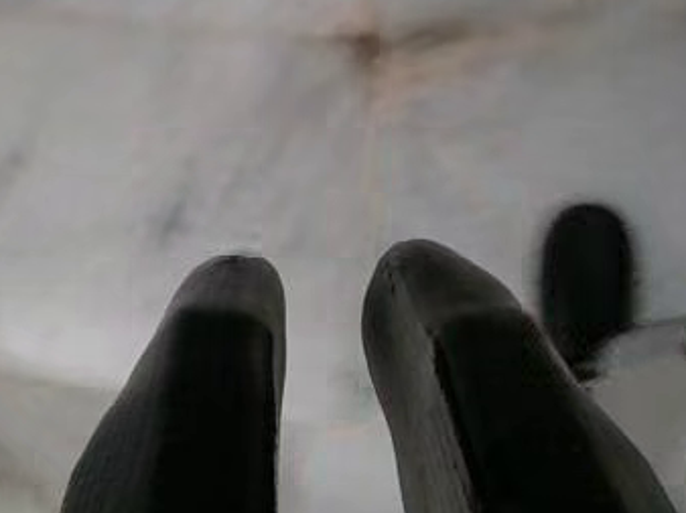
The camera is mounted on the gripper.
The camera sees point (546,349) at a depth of 8 cm.
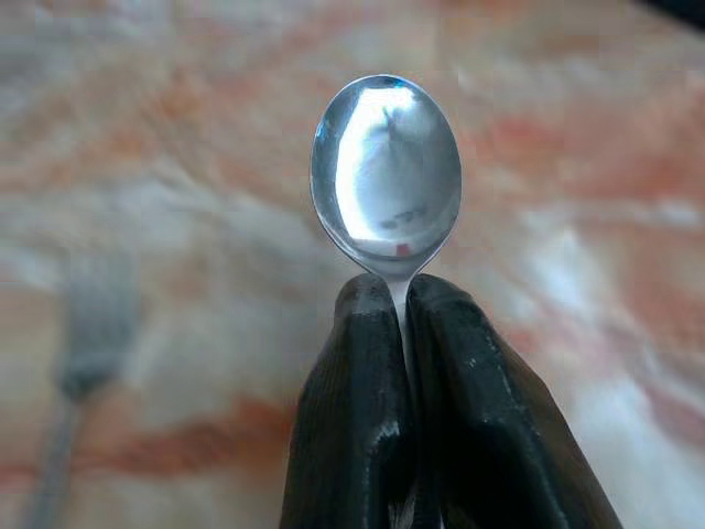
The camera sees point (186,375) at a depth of 14 cm.
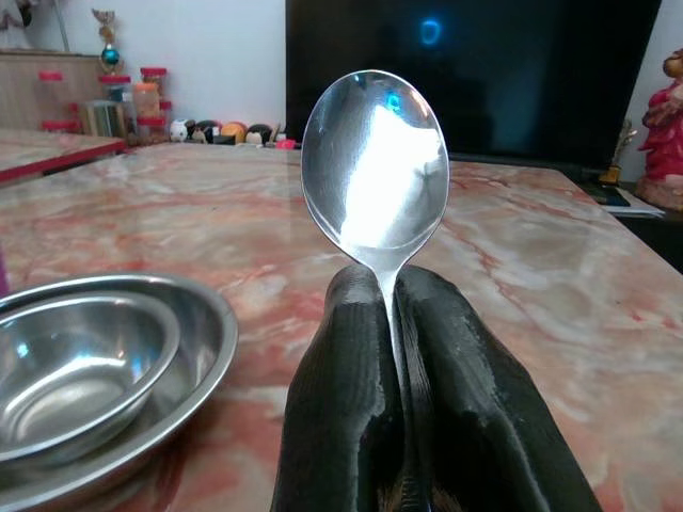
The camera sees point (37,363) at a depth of 25 cm.
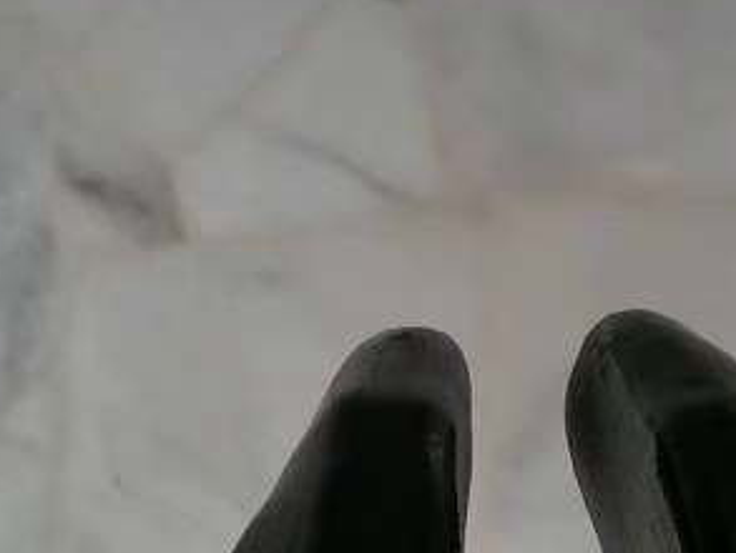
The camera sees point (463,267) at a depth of 71 cm.
